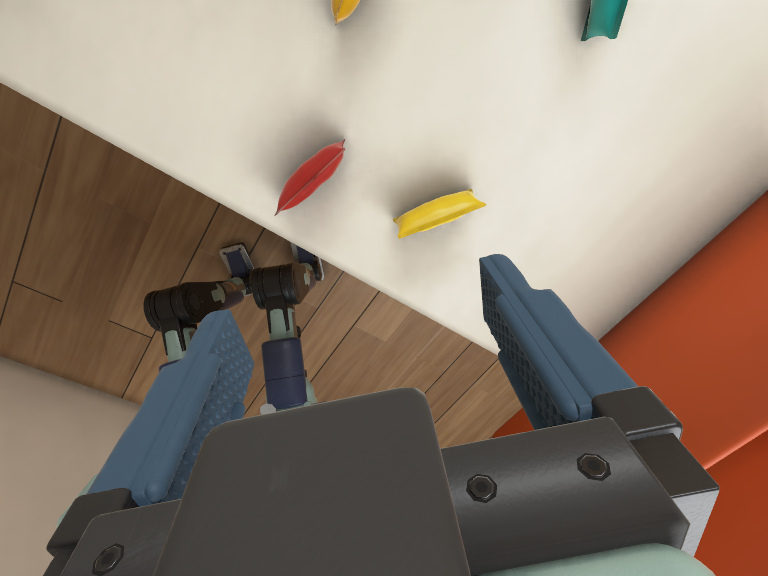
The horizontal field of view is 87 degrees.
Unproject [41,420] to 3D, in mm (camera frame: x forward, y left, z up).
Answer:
(1191, 1016, -393)

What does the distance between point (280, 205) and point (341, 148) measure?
0.205 feet

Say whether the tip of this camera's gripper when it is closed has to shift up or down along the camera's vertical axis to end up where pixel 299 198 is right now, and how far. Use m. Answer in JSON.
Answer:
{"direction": "up", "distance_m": 0.077}

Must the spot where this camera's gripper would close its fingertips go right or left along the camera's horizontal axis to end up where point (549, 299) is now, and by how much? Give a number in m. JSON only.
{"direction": "right", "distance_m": 0.057}

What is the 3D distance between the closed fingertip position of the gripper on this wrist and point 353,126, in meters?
0.207

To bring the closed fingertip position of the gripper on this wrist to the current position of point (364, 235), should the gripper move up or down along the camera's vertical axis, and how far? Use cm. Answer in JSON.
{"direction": "up", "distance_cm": 5.7}

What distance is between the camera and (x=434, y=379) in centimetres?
146.2

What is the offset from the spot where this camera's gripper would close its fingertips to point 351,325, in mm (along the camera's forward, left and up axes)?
(1156, 97, -113)

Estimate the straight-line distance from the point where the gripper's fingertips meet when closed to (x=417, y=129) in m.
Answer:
0.213

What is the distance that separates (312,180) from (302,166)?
0.018 metres

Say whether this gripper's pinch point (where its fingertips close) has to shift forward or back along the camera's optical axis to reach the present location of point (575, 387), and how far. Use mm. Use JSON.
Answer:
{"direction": "back", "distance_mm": 68}

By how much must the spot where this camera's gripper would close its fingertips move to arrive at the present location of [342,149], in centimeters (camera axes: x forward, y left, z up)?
(12.7, 2.0, 10.8)

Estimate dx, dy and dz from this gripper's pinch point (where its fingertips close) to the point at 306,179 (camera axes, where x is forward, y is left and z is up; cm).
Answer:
(13.6, 4.8, 8.9)

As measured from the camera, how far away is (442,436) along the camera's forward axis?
161.8 centimetres

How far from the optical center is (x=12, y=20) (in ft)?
0.865

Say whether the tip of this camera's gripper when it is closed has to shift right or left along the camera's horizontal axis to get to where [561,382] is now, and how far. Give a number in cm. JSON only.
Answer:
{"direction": "right", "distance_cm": 4.9}

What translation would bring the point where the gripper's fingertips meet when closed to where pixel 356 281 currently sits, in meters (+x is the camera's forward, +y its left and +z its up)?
(1.077, 0.076, 0.030)

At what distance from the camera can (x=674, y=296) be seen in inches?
15.38

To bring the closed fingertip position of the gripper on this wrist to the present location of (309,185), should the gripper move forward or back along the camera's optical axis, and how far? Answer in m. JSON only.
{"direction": "forward", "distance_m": 0.139}
